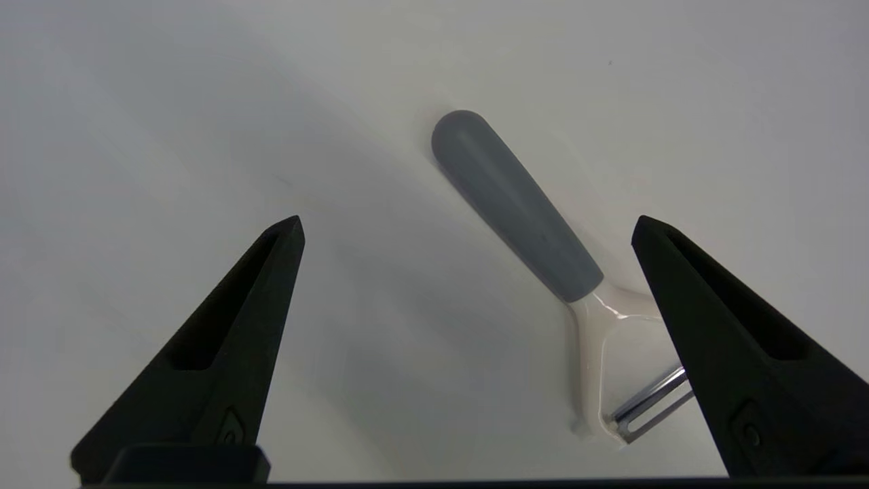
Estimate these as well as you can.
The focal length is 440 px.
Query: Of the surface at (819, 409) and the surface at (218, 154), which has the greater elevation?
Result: The surface at (819, 409).
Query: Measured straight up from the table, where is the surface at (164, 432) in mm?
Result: 127 mm.
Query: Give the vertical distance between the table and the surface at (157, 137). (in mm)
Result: 0 mm.
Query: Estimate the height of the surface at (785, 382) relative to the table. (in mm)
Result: 113 mm.
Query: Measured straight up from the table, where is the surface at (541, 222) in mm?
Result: 19 mm.
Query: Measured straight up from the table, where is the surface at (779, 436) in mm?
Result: 112 mm.
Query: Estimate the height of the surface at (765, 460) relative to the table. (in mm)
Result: 108 mm.
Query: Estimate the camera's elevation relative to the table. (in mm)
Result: 185 mm.
